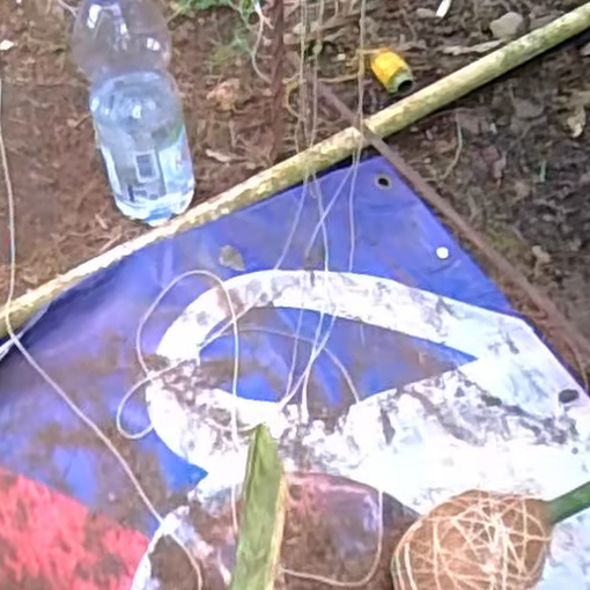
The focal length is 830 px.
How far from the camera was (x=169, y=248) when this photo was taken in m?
0.637

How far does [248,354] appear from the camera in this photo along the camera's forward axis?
0.622 meters

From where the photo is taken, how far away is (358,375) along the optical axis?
2.039 ft

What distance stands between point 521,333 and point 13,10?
1.869ft

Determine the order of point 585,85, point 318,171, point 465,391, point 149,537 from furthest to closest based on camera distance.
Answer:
1. point 585,85
2. point 318,171
3. point 465,391
4. point 149,537

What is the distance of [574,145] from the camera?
29.55 inches

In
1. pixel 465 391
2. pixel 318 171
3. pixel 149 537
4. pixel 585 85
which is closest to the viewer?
pixel 149 537

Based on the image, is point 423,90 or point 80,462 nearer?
point 80,462

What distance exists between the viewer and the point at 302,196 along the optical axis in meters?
0.672

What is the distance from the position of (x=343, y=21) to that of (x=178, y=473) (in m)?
0.488

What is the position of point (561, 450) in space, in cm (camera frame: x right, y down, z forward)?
(18.2, 10.3, 60.0)

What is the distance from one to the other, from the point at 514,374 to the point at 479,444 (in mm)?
64

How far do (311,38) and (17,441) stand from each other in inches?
18.74

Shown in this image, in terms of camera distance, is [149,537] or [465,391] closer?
[149,537]

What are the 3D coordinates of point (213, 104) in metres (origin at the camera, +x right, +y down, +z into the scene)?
(-0.076, -0.177, 0.752)

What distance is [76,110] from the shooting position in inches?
29.04

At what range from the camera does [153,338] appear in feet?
2.011

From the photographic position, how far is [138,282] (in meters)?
0.624

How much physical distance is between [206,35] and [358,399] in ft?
1.353

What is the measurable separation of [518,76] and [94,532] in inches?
21.20

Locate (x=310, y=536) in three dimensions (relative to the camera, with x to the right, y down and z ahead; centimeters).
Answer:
(0.9, 14.9, 55.8)

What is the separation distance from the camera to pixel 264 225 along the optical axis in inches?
25.93

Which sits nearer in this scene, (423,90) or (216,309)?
(216,309)
